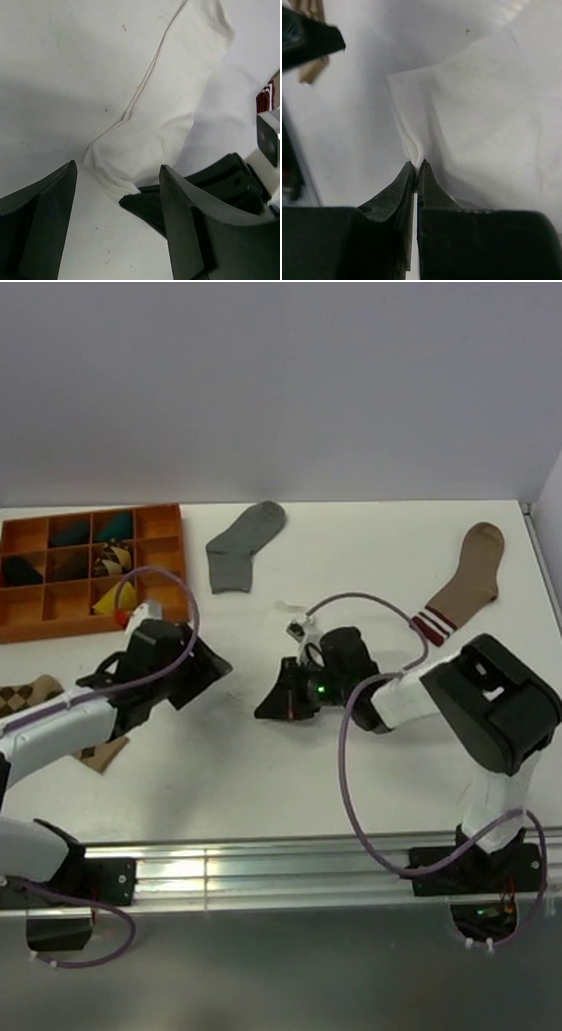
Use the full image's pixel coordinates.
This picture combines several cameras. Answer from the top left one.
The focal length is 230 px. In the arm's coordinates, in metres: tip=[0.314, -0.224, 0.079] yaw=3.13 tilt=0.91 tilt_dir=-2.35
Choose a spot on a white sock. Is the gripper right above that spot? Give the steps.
White sock: pixel (171, 105)
Where the gripper would land: (68, 145)
Error right in the picture ~ 0.133 m
Error up in the picture ~ 0.026 m
Picture right, in the arm's axes = (cos(yaw), sin(yaw)) = (cos(3.13), sin(3.13)) = (-1.000, 0.012)
Picture up, in the arm's axes = (-sin(yaw), cos(yaw)) = (-0.012, -1.000)
Move = error right * picture right + error up * picture up = 0.133 * (-1.000, 0.012) + 0.026 * (-0.012, -1.000) = (-0.133, -0.024) m
Target = tip + move = (0.314, -0.224) + (-0.133, -0.024) = (0.181, -0.248) m
Length of the move = sqrt((-0.133)**2 + (-0.024)**2) = 0.135 m
Lined up (within 0.02 m)? 0.135 >= 0.02, so no
